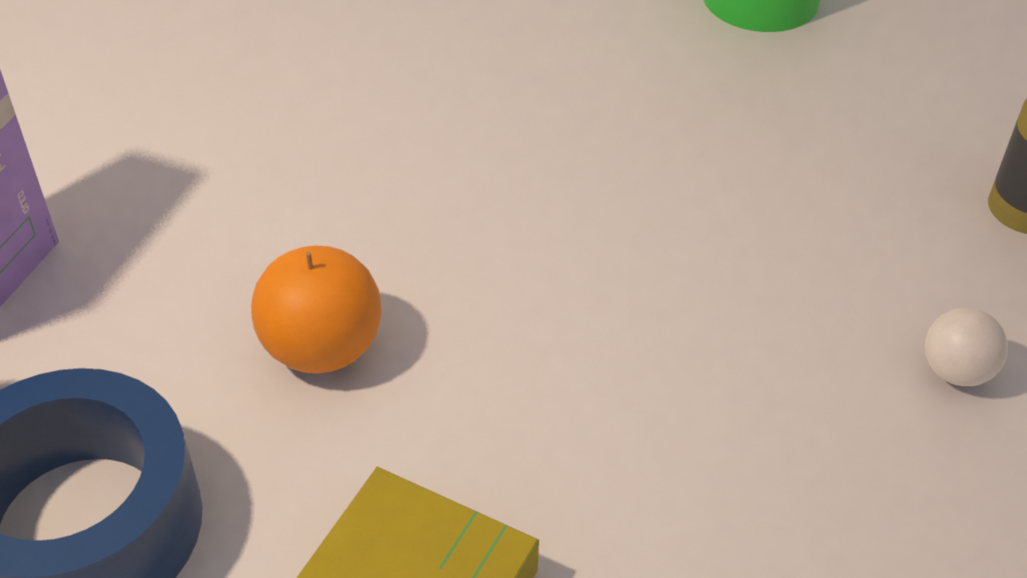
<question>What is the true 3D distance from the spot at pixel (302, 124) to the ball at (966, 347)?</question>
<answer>0.410 m</answer>
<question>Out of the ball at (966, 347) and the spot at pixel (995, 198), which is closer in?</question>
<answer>the ball at (966, 347)</answer>
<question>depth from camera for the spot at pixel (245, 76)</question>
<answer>0.848 m</answer>
